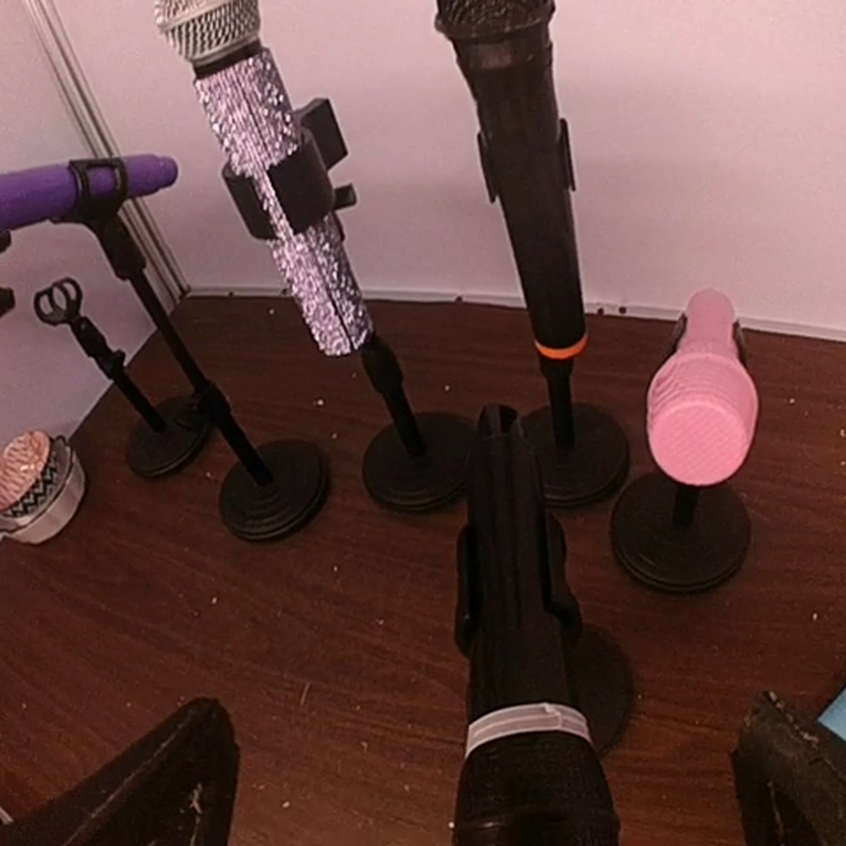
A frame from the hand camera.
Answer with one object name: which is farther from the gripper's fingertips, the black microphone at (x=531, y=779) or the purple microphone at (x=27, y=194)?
the purple microphone
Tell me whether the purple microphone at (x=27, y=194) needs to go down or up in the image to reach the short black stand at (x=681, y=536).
down
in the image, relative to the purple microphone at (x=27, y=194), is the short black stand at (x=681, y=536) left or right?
right
